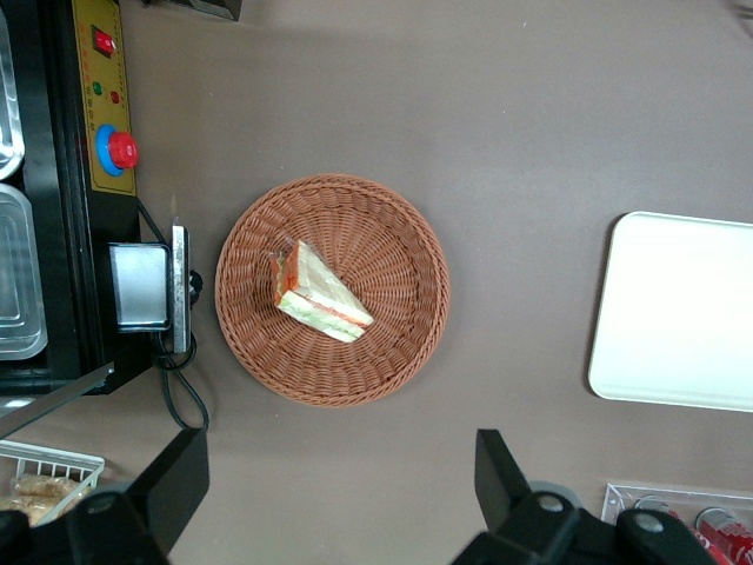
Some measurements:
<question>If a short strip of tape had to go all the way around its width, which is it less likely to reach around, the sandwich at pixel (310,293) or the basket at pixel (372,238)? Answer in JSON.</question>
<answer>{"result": "the basket"}</answer>
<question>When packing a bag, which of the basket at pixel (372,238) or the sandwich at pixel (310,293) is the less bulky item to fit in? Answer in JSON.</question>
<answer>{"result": "the sandwich"}</answer>
